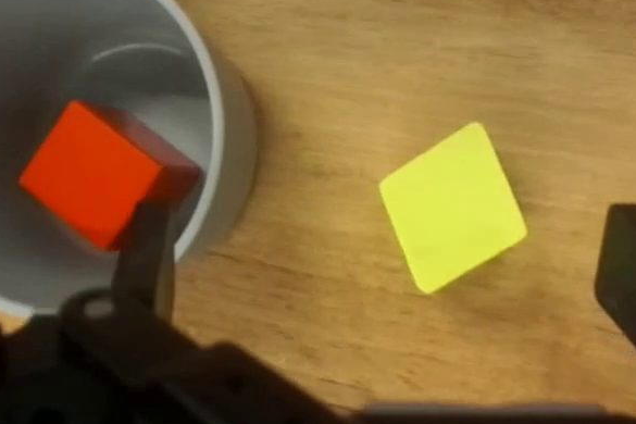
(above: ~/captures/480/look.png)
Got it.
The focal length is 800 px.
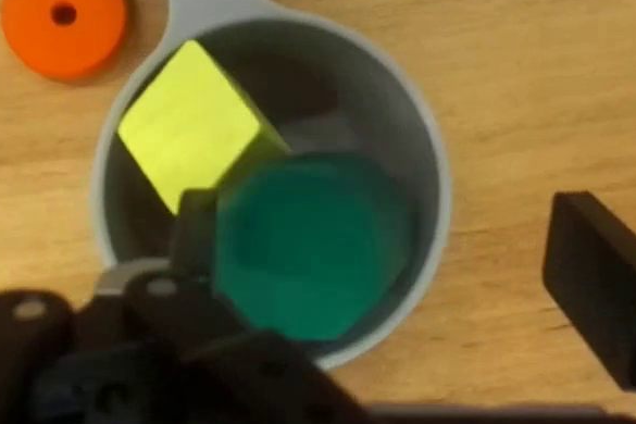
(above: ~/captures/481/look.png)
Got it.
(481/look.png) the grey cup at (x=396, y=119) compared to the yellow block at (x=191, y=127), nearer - The yellow block.
